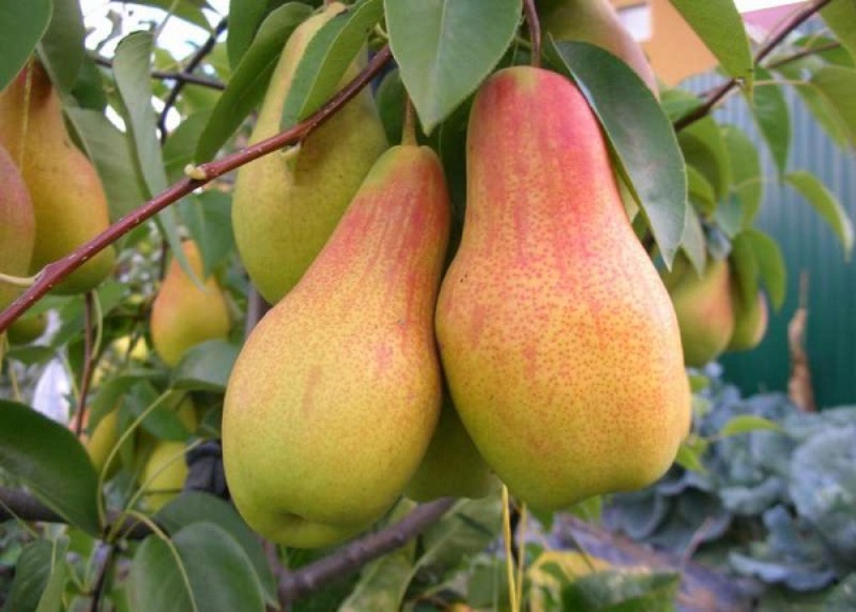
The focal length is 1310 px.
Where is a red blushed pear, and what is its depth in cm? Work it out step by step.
Pixel: (557, 307)
Edges: (514, 67), (587, 495)
Apparent size = √((587 - 514)² + (495 - 67)²) = 434 px
Real size ≈ 11.6 cm
Distance from the camera = focal length × real size / apparent size = 1310 × 11.6 / 434 = 35.0 cm
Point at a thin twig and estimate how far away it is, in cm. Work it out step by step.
Pixel: (170, 76)
Edges: (90, 56), (224, 86)
Apparent size = √((224 - 90)² + (86 - 56)²) = 137 px
Real size ≈ 6.0 cm
Distance from the camera = focal length × real size / apparent size = 1310 × 6.0 / 137 = 57.4 cm
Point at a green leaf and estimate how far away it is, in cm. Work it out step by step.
Pixel: (634, 136)
Edges: (585, 44), (679, 244)
Apparent size = √((679 - 585)² + (244 - 44)²) = 221 px
Real size ≈ 6.4 cm
Distance from the camera = focal length × real size / apparent size = 1310 × 6.4 / 221 = 37.9 cm
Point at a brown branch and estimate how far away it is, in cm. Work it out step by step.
Pixel: (360, 552)
Edges: (280, 595), (454, 501)
Apparent size = √((454 - 280)² + (595 - 501)²) = 198 px
Real size ≈ 8.3 cm
Distance from the camera = focal length × real size / apparent size = 1310 × 8.3 / 198 = 54.9 cm
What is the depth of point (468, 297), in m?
0.354
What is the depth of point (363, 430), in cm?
34.4
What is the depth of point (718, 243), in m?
0.675
